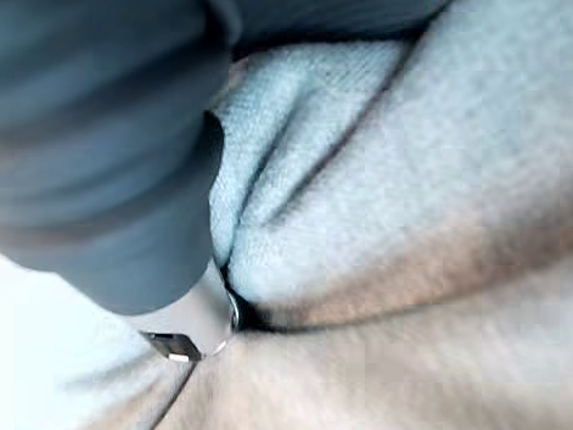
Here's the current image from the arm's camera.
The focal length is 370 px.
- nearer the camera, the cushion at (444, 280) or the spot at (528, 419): spot at (528, 419)
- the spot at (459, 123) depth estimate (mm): 95
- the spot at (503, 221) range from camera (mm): 94
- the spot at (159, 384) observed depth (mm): 105
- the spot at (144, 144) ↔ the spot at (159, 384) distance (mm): 79
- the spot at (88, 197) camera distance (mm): 61
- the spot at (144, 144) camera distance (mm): 60
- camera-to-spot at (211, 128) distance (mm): 77
